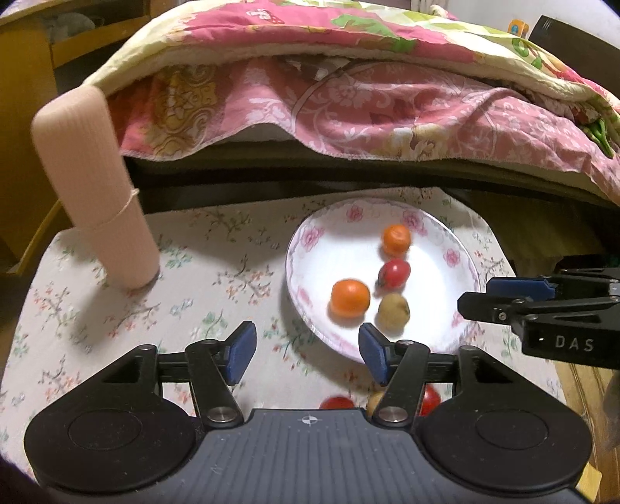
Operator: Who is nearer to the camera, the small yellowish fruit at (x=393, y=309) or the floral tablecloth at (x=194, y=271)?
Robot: The small yellowish fruit is in front.
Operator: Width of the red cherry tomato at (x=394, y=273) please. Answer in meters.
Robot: I'd say 0.025 meters.
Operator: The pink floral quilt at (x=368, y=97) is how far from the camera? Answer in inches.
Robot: Roughly 9.0 inches.
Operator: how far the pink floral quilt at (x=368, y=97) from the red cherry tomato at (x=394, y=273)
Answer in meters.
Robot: 0.162 meters or so.
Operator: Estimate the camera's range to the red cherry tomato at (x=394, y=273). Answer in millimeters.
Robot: The red cherry tomato at (x=394, y=273) sits about 244 millimeters away.
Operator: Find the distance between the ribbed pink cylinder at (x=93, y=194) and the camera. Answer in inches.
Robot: It's 6.1 inches away.
